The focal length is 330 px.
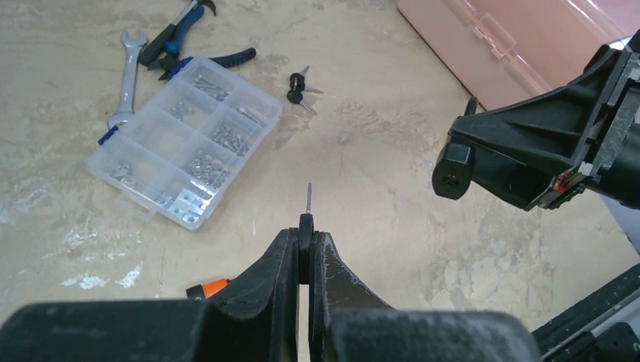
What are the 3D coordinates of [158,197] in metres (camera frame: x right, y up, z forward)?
(-0.177, -0.015, 0.342)

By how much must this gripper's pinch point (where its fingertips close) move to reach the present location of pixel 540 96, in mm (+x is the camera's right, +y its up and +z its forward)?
(165, 87, 85)

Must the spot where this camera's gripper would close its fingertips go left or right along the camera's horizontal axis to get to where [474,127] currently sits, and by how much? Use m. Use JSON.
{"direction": "right", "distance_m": 0.120}

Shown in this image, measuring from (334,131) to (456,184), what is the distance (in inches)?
10.37

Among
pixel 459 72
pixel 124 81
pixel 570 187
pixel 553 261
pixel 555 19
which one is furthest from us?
pixel 459 72

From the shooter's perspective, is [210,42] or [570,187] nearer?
[570,187]

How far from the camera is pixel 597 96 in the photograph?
0.715 ft

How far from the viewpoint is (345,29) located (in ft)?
1.940

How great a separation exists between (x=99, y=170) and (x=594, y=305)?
28.13 inches

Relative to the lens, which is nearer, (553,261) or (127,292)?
(127,292)

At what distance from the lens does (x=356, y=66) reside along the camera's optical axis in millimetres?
562

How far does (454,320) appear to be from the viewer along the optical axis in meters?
0.032

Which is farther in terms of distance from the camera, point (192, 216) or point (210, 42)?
point (210, 42)

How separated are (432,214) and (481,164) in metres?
0.206

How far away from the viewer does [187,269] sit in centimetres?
36.1

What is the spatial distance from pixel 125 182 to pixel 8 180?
0.424 ft

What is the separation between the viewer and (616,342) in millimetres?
477

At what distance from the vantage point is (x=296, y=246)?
0.393 feet

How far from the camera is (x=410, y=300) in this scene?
42.3 cm

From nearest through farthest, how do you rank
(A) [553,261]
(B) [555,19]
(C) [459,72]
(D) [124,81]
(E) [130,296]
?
(E) [130,296]
(D) [124,81]
(B) [555,19]
(A) [553,261]
(C) [459,72]

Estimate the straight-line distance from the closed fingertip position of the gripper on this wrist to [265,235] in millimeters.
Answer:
265

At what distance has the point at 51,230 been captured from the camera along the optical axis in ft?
1.110

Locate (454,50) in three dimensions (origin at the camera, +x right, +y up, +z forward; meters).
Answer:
(0.236, 0.244, 0.587)

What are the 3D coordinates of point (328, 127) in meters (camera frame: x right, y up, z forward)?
(0.006, 0.086, 0.494)

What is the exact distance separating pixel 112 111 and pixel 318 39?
0.340 metres

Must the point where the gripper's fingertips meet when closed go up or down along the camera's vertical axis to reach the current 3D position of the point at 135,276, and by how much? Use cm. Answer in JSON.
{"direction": "down", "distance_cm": 7.5}

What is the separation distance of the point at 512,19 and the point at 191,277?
57.9cm
